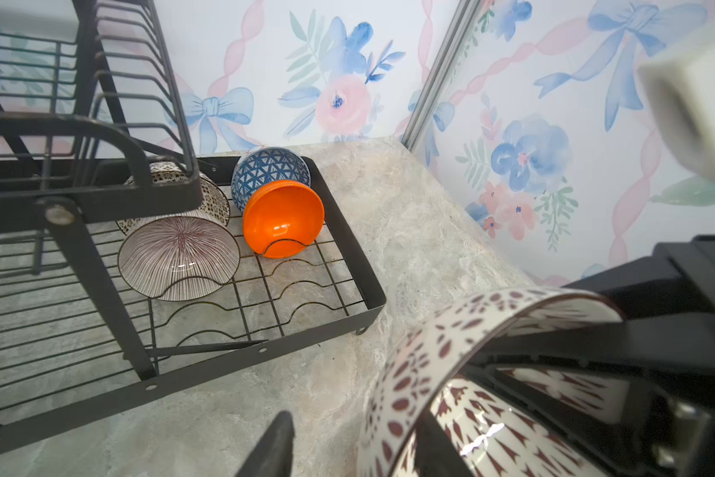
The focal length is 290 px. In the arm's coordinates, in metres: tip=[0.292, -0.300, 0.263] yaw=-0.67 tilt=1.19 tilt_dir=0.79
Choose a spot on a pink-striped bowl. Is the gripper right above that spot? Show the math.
Pink-striped bowl: pixel (179, 260)
Where the gripper would land: (352, 426)
Error right in the image: about -0.158 m
Error up in the image: about 0.206 m
Image right, in the arm's axes = (cos(yaw), sin(yaw)) = (cos(-0.67), sin(-0.67)) = (0.784, -0.621)
Image up, in the arm's axes = (-sin(yaw), cos(yaw)) = (0.621, 0.784)
Move = error right * image right + error up * image up = -0.158 * (0.784, -0.621) + 0.206 * (0.621, 0.784) = (0.004, 0.260) m
Target = tip + move = (0.292, -0.300) + (0.004, 0.260) = (0.296, -0.040) m
Length of the move = sqrt(0.004^2 + 0.260^2) = 0.260 m
Lined up (within 0.02 m)? 0.260 >= 0.02, so no
